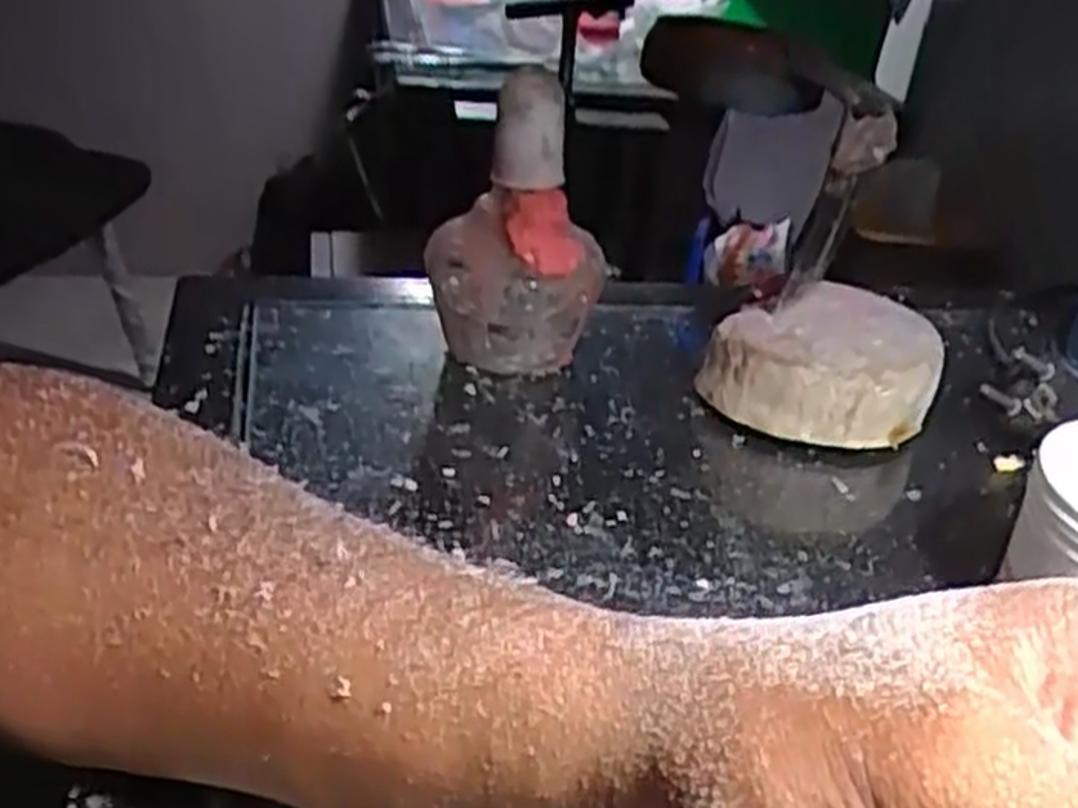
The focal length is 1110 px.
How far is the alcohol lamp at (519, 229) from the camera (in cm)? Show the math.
Edge pixels: (503, 82), (571, 360)
True size ≈ 11.5 cm
Apparent size = √((571 − 503)² + (360 − 82)²) = 286 px
Distance = focal length × true size / apparent size = 1110 × 11.5 / 286 = 44.6 cm
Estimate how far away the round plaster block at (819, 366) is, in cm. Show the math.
Edge pixels: (701, 366), (944, 364)
True size ≈ 9.9 cm
Apparent size = √((944 − 701)² + (366 − 364)²) = 243 px
Distance = focal length × true size / apparent size = 1110 × 9.9 / 243 = 45.2 cm
